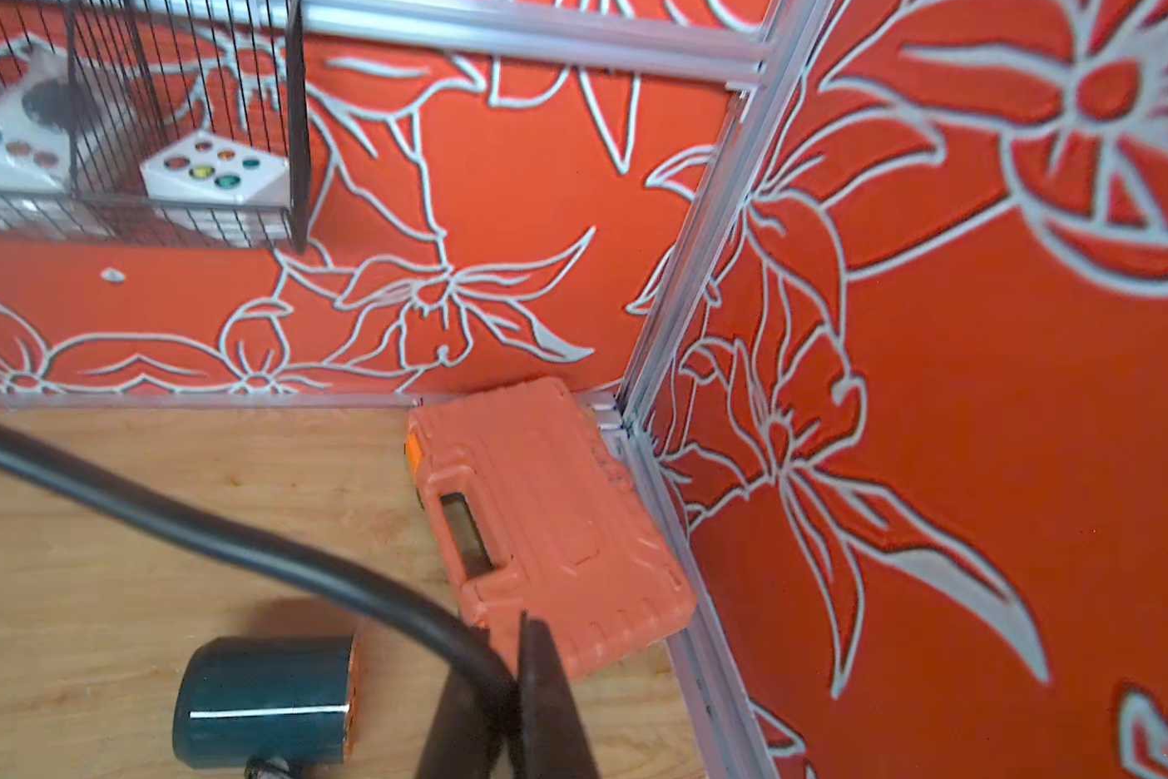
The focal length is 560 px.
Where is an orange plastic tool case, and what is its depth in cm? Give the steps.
Position in the image: (564, 558)
Edge pixels: (476, 394), (606, 664)
Apparent span = sqrt((606 - 476)^2 + (664 - 394)^2) = 300 px
Actual span ≈ 26.7 cm
Distance from the camera = focal length * actual span / apparent span = 560 * 26.7 / 300 = 49.8 cm
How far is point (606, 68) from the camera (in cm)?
49.4
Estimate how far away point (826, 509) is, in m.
0.43
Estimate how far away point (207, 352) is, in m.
0.61
